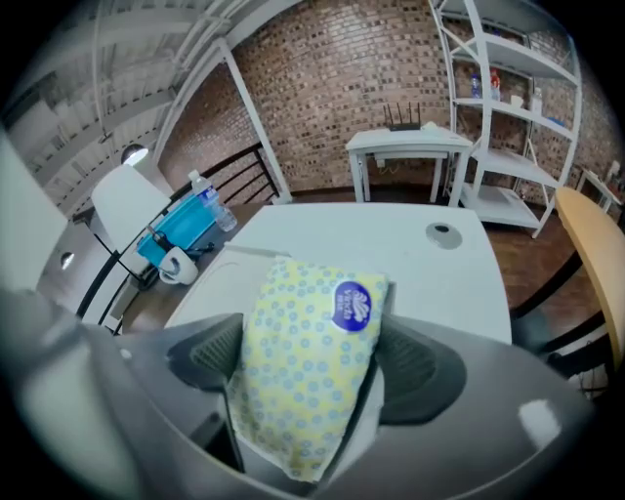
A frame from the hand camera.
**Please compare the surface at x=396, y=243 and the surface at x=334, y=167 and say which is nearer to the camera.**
surface at x=396, y=243

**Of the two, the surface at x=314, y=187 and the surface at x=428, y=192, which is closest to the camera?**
surface at x=428, y=192

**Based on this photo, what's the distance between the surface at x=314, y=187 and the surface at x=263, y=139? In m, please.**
1.04

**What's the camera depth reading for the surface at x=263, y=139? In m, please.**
1.76

